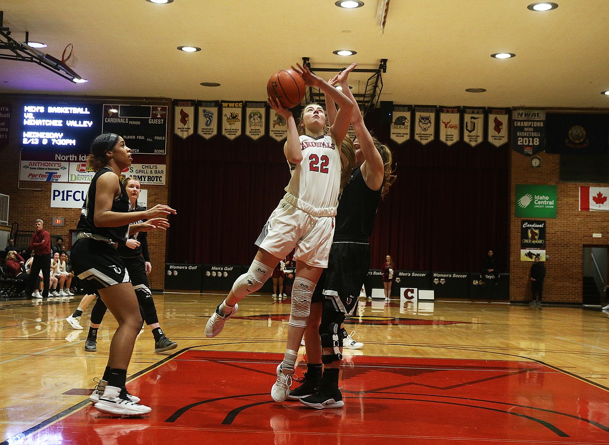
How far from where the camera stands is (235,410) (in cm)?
330

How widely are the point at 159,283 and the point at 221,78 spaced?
21.7ft

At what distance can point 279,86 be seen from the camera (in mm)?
3432

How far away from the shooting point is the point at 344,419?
3195mm

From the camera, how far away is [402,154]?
18.7 meters

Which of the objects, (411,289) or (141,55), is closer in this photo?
(141,55)

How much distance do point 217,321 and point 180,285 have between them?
1493 cm

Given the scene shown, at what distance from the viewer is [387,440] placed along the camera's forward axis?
9.17 ft

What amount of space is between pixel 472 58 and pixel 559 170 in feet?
20.1

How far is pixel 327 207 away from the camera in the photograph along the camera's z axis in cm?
353

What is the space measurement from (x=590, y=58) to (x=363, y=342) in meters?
10.4

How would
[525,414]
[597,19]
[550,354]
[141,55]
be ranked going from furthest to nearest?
[141,55] → [597,19] → [550,354] → [525,414]

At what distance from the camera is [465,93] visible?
55.2 feet

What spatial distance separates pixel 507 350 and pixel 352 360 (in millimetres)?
2173

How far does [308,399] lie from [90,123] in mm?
16134

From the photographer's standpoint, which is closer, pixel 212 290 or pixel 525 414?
pixel 525 414

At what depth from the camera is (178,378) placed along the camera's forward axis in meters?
4.18

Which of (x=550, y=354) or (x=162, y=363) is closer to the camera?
(x=162, y=363)

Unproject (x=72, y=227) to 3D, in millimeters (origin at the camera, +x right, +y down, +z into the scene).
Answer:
(-7217, 170, 18031)

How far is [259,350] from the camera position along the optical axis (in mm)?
5746

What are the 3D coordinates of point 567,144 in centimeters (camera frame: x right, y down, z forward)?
(810, -240, 1792)

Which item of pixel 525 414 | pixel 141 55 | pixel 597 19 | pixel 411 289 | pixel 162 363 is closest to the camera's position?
pixel 525 414

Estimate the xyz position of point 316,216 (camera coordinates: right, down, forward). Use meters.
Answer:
(0.07, -0.04, 3.47)
